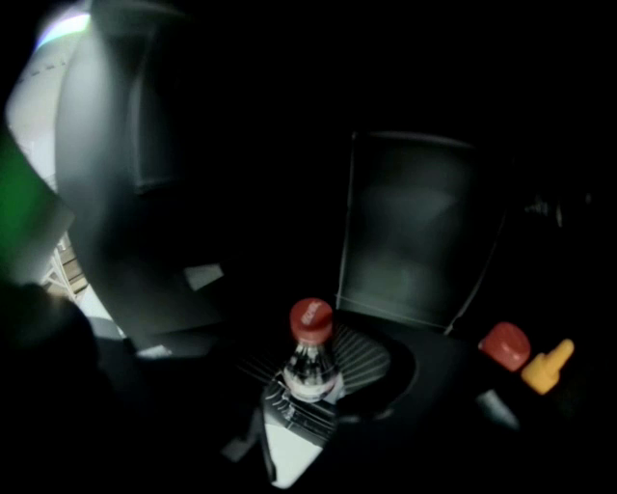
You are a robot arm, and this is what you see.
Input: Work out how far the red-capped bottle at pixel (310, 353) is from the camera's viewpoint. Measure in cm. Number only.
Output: 8.7
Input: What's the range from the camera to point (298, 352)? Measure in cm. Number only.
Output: 8.8
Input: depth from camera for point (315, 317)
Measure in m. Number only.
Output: 0.092
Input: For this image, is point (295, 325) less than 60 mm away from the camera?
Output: No
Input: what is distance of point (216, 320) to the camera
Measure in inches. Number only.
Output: 3.7
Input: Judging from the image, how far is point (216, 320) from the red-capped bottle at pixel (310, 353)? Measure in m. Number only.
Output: 0.076
